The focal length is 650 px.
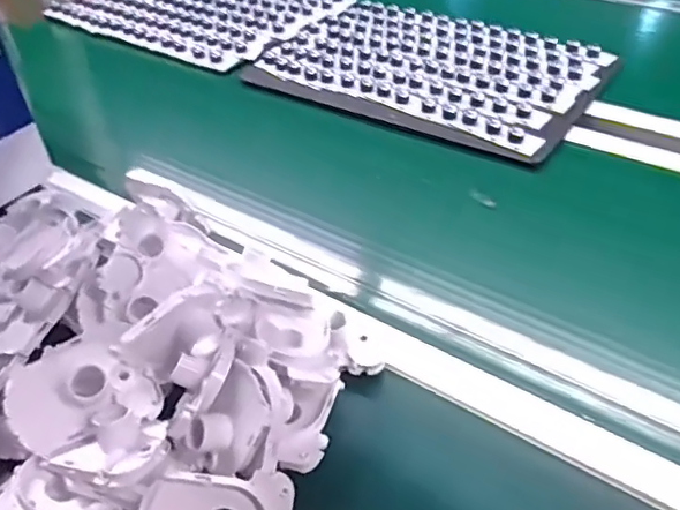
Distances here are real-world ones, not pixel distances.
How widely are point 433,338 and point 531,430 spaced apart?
0.117m

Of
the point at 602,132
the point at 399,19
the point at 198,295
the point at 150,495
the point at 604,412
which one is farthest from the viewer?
the point at 399,19

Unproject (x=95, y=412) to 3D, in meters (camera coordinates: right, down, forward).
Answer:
(-0.180, 0.115, 0.478)

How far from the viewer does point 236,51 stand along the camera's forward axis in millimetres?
1042

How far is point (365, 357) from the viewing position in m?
0.568

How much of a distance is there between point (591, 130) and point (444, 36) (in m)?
0.309

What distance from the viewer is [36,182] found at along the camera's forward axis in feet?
2.510

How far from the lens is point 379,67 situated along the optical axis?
964 mm

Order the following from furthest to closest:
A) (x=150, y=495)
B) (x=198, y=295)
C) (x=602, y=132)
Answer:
(x=602, y=132) → (x=198, y=295) → (x=150, y=495)

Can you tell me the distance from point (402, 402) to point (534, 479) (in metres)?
0.118

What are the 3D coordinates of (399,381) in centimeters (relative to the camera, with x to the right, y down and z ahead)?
(5.1, 10.9, 56.1)

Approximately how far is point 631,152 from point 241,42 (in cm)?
62.3

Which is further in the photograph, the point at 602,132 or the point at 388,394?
the point at 602,132

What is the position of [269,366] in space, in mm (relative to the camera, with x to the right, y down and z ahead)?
(-53, 83, 484)

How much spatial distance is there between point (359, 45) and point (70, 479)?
78.0cm

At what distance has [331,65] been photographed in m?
0.975

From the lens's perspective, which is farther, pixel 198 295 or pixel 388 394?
pixel 388 394

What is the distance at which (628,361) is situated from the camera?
0.665m

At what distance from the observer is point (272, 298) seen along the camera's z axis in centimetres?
54.3

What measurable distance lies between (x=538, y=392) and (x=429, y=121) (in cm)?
42.5

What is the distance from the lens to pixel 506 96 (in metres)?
0.893

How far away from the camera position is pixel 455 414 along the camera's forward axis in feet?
1.784

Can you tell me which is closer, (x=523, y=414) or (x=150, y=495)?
(x=150, y=495)
